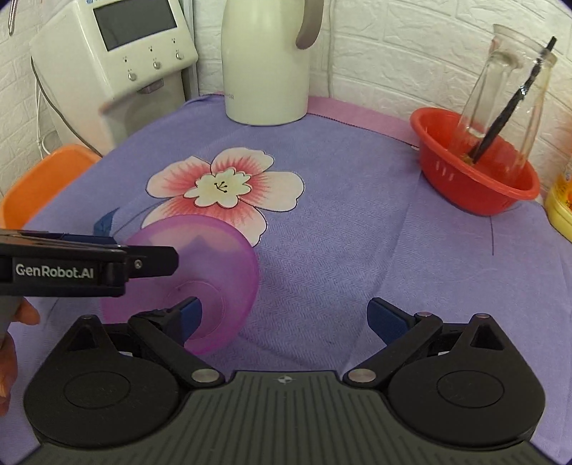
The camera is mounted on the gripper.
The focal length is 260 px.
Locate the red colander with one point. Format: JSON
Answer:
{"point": [472, 171]}
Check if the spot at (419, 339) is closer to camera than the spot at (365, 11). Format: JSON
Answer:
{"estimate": true}
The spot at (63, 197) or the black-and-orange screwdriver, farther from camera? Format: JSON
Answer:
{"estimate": null}
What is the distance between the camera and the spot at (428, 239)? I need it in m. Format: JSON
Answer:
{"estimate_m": 0.219}
